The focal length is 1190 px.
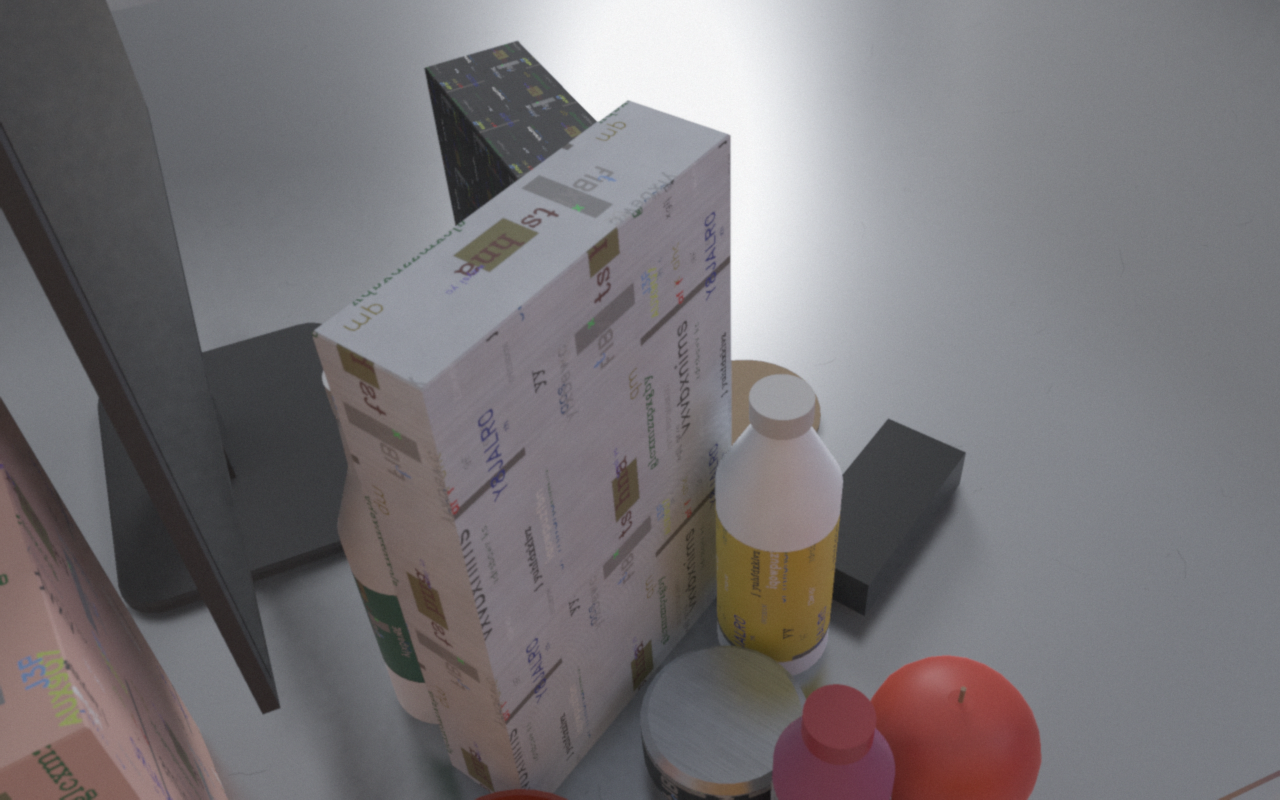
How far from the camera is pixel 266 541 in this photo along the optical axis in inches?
28.52

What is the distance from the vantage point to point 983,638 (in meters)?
0.659

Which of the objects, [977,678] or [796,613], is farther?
[796,613]

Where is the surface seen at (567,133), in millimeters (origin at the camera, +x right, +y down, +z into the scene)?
(-40, -148, 661)

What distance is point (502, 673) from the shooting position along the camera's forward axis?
1.674ft

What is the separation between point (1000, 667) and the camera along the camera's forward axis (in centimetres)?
64.6

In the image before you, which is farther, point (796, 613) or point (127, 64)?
point (127, 64)

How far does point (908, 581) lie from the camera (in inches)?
27.16

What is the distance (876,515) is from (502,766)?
25.9 centimetres

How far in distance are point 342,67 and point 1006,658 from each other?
85.3 centimetres

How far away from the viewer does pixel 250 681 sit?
504 mm

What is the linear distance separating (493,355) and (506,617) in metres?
0.133

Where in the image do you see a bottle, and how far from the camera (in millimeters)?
[777,528], 560 millimeters

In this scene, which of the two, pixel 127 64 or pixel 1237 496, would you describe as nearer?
pixel 1237 496

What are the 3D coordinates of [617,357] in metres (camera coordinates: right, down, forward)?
(-0.009, -0.017, 0.484)

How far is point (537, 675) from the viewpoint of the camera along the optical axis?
0.539 metres

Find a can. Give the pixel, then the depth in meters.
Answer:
(717, 723), 0.591 meters

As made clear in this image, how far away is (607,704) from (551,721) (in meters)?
0.055

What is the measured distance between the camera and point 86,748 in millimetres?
316
